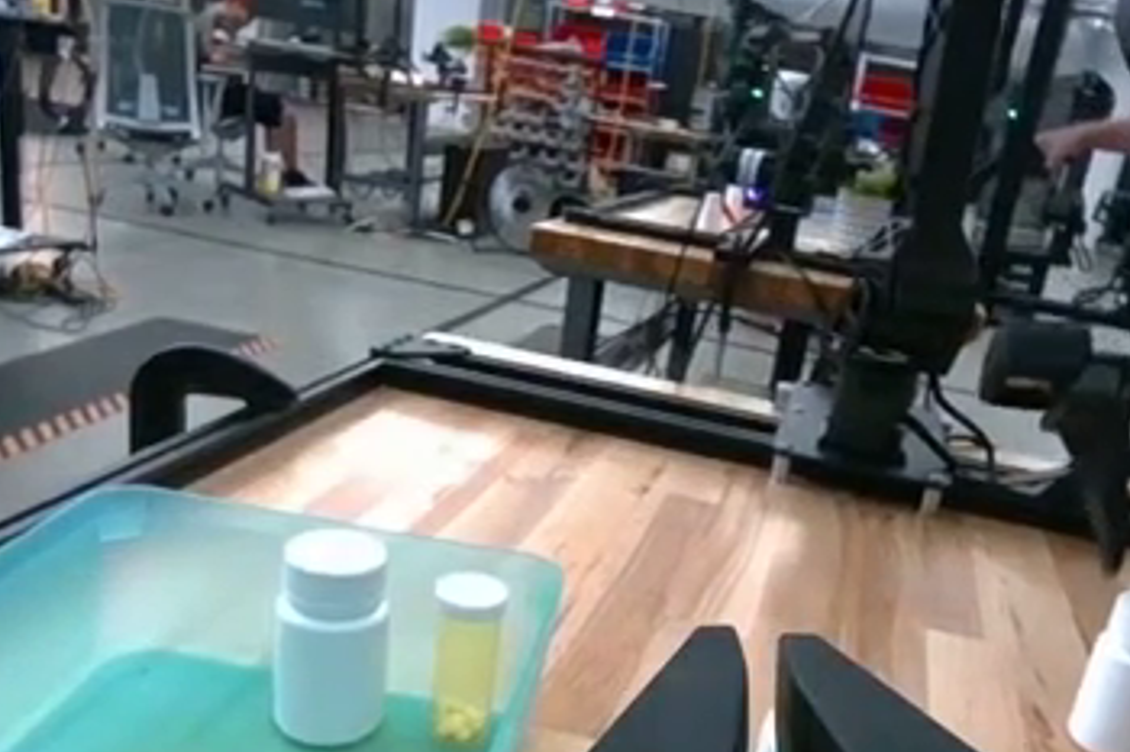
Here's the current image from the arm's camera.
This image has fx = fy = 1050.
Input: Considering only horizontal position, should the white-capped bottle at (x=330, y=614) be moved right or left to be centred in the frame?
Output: right
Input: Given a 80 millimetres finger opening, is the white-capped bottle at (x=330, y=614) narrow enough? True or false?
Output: True.
